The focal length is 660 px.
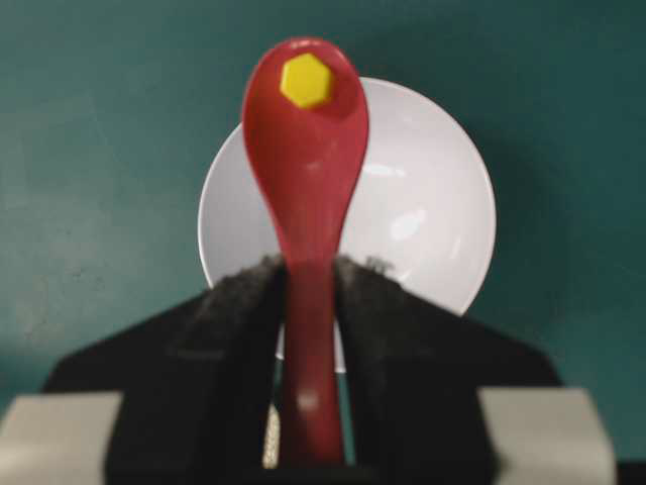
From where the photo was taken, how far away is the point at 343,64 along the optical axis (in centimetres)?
18.3

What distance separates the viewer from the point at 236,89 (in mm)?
435

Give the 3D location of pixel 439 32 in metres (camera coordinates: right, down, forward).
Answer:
(0.077, -0.139, 0.416)

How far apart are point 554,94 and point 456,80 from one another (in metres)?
0.059

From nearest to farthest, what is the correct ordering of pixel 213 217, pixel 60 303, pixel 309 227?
pixel 309 227, pixel 213 217, pixel 60 303

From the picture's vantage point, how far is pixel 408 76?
41.5 centimetres

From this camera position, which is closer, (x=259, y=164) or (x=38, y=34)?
(x=259, y=164)

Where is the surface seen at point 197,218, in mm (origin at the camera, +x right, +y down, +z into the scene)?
(-79, -22, 424)

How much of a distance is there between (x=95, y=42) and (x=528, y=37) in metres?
0.291

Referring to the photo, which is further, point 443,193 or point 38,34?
point 38,34

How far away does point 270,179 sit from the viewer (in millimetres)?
177

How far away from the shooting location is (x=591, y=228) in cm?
38.2

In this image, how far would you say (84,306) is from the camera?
1.404 feet

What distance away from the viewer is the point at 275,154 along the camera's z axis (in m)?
0.179

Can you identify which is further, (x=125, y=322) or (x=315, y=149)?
(x=125, y=322)

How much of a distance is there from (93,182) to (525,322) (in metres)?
0.291

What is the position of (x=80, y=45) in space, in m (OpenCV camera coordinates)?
(-0.167, -0.144, 0.459)

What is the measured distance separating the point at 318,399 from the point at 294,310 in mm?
22

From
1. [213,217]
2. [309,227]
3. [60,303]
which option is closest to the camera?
[309,227]

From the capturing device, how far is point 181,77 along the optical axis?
442 mm

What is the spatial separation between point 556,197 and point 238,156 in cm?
18.8

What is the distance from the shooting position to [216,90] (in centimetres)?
43.7

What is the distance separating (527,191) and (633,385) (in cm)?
12.4
